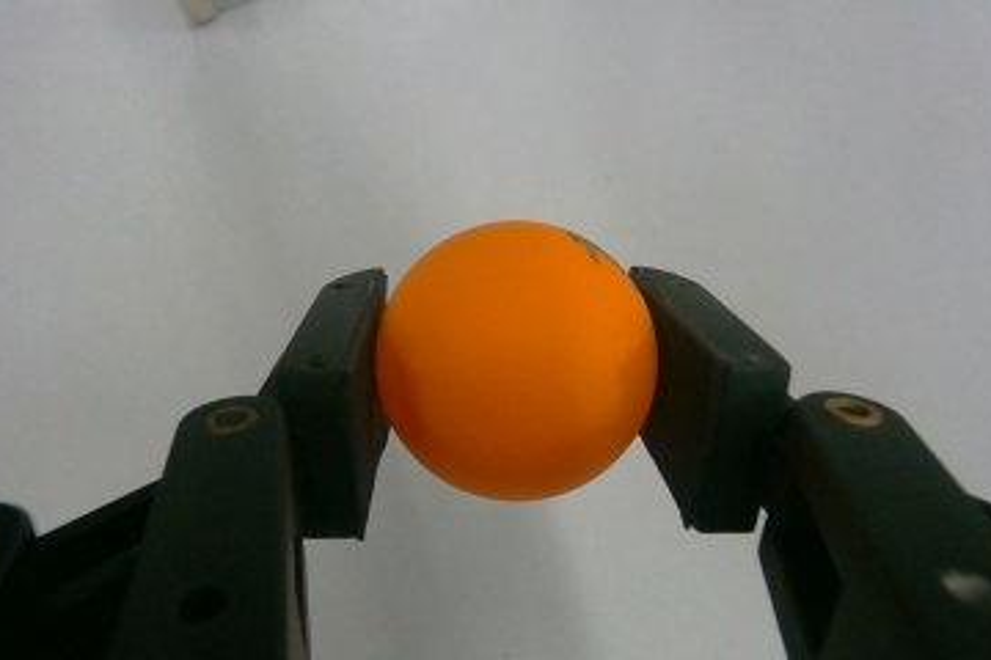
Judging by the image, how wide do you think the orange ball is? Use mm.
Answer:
42
